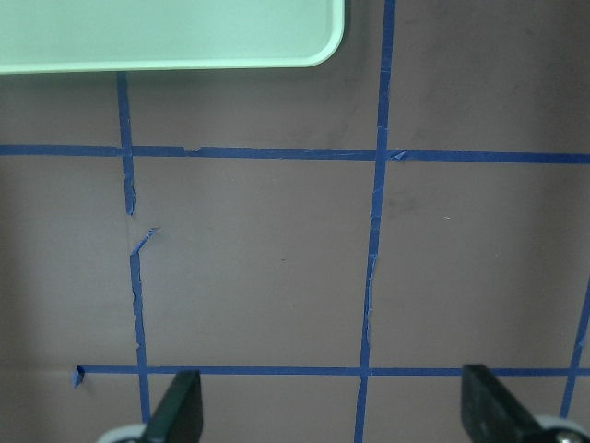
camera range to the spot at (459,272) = 449 millimeters
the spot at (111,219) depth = 426 millimeters
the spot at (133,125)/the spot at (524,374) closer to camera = The spot at (133,125)
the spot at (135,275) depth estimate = 442 millimeters
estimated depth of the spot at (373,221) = 433 millimeters
